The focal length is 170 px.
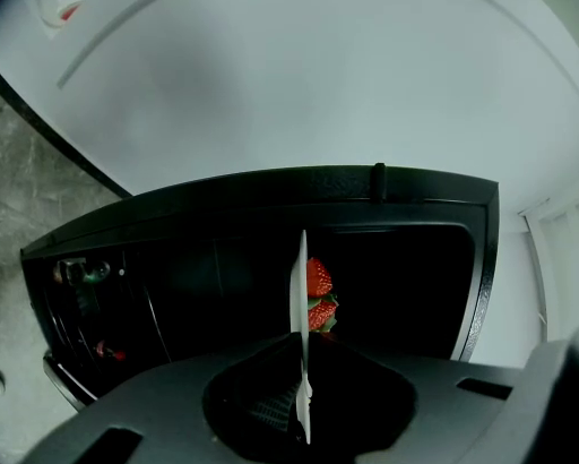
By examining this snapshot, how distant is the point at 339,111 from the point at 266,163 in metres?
0.289

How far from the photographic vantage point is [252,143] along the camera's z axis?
20.28 inches

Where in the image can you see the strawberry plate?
[302,277]

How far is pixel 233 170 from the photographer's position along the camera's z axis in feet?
1.910

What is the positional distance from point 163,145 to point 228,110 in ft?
0.862

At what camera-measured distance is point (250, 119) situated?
45.5 cm

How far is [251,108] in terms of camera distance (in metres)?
0.431

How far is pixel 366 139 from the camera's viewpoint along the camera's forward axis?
0.497 m

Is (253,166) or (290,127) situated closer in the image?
(290,127)

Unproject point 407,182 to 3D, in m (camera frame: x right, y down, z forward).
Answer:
(0.074, -0.033, 0.093)

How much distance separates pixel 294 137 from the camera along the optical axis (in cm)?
50.5

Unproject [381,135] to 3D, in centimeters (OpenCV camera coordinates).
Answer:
(29.1, -32.1, 47.5)

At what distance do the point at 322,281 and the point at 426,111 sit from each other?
60.2 centimetres

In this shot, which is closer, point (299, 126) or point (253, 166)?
point (299, 126)

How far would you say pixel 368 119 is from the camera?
43.3 cm

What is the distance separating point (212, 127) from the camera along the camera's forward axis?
1.542 feet

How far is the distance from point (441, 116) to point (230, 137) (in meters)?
0.661
